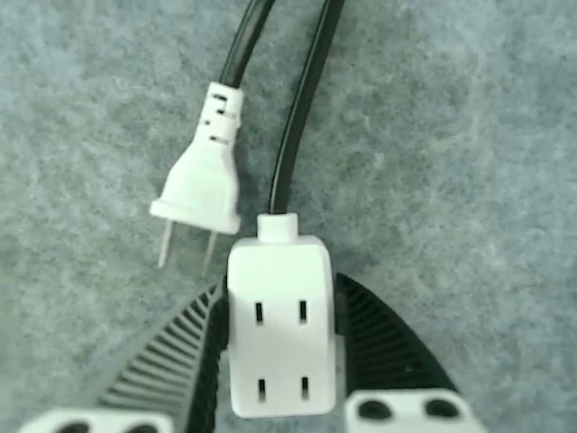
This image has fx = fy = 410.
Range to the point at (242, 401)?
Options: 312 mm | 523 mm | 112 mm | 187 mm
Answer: 112 mm
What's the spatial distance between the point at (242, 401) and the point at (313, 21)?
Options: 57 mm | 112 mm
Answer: 112 mm
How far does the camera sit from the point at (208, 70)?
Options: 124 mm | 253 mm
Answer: 124 mm
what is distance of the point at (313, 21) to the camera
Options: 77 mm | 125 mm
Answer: 125 mm
